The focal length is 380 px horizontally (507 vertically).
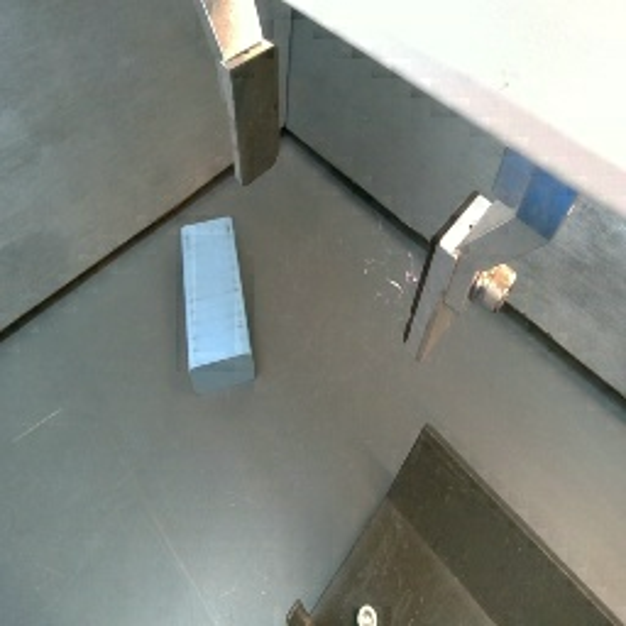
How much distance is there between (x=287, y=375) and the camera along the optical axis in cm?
26.8

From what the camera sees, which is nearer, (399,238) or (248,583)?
(248,583)

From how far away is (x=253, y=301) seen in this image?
0.975 feet

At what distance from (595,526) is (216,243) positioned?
0.280 m

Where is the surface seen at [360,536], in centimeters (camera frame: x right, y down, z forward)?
(3.1, 9.2, 21.2)

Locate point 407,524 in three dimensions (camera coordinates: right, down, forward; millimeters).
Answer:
(57, 88, 215)

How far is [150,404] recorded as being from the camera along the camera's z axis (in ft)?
0.841

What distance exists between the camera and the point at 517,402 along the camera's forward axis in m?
0.259

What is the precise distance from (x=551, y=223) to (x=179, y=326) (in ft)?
0.817

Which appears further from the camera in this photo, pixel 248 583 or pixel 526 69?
pixel 248 583

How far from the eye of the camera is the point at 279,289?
303 mm

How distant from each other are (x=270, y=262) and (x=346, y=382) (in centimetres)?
10.2

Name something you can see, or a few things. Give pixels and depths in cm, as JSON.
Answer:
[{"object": "bar", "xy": [216, 299], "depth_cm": 26.5}]

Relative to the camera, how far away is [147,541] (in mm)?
217

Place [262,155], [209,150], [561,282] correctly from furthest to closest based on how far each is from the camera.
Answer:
[209,150], [561,282], [262,155]

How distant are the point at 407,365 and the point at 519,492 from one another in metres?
0.089

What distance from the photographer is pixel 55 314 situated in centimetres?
29.1

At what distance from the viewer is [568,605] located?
0.175m
